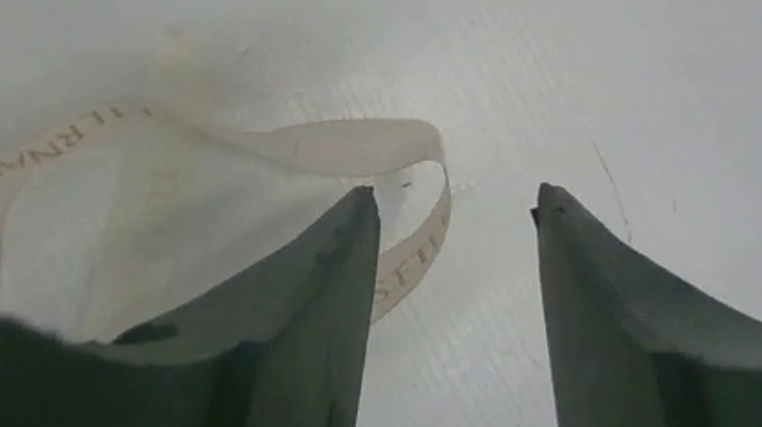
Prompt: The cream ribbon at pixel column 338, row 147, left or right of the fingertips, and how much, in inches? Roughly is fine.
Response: Best guess: 2 inches to the left.

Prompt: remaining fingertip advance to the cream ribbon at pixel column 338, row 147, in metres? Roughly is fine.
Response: Still 0.09 metres.

